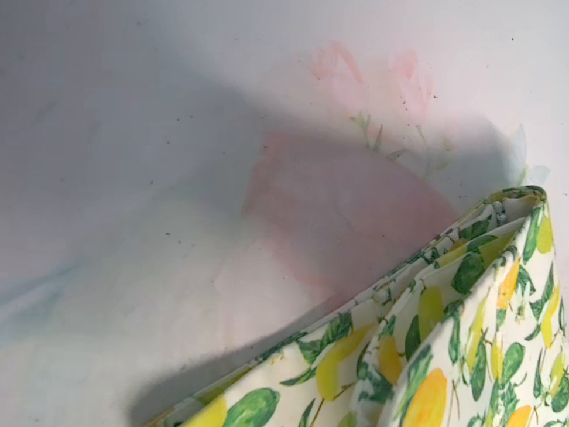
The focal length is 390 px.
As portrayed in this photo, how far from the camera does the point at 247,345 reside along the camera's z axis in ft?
0.49

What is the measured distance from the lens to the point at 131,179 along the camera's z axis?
0.13 metres

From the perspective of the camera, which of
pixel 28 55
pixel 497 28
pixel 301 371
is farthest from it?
pixel 497 28

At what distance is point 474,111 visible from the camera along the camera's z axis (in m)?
0.19

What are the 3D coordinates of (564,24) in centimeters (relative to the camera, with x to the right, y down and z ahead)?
(17.5, -11.1, 21.7)

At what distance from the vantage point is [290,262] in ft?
0.51

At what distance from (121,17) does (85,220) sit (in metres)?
0.06

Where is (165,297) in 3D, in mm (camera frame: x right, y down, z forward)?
(-36, 26, 138)

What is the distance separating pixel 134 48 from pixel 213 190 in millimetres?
45

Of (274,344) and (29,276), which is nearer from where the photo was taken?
(29,276)

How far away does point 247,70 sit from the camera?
0.472ft

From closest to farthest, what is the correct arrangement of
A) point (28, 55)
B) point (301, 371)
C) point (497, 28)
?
point (28, 55) → point (301, 371) → point (497, 28)

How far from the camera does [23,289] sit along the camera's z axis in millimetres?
125

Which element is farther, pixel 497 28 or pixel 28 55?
pixel 497 28

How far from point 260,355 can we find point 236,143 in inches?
2.83

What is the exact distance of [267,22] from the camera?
145 millimetres

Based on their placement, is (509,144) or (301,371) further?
(509,144)

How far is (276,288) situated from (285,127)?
0.184 ft

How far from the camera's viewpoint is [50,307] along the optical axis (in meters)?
0.13

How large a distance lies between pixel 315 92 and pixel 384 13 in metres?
0.05

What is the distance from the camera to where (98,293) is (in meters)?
0.13

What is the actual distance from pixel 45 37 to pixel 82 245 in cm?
5.3

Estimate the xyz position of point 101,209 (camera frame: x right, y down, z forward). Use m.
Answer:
(-0.051, -0.001, 0.131)
